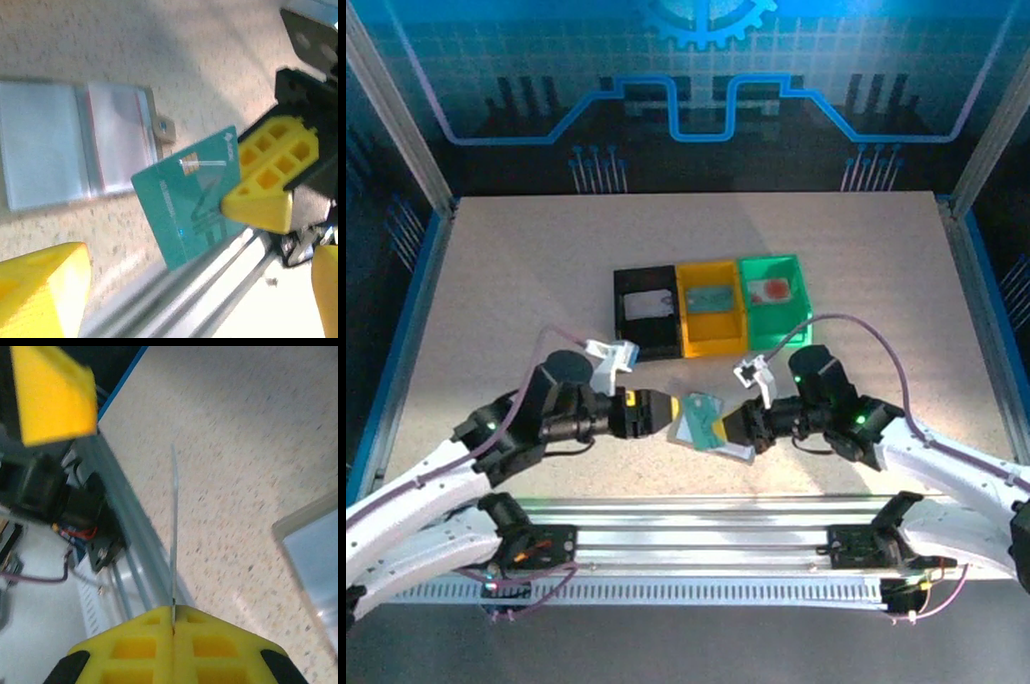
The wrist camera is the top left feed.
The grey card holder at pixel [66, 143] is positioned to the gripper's left.
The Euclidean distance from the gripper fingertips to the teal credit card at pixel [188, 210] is 0.080 metres.
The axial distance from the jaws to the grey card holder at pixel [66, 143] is 0.167 metres.
